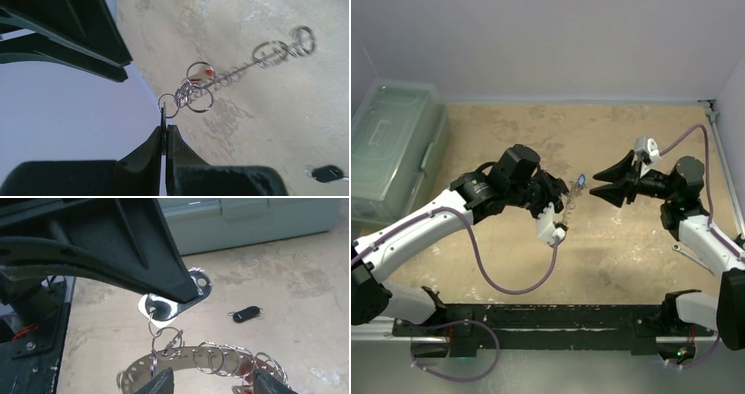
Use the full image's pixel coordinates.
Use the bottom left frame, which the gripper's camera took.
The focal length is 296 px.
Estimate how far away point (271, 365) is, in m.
0.416
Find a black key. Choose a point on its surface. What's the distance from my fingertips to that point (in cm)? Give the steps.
Where the fingertips would meet: pixel (213, 362), depth ≈ 14.8 cm
Black key: pixel (246, 314), depth ≈ 49.8 cm
Forward = object depth - fingertip depth = 49.8 - 14.8 = 35.0 cm
Right of the fingertips ≈ 5.0 cm
Down from the fingertips ≈ -2.0 cm
Total distance = √(forward² + right² + down²) = √(35.0² + 5.0² + (-2.0)²) = 35.4 cm
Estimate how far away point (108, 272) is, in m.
0.180
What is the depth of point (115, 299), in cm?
58.0
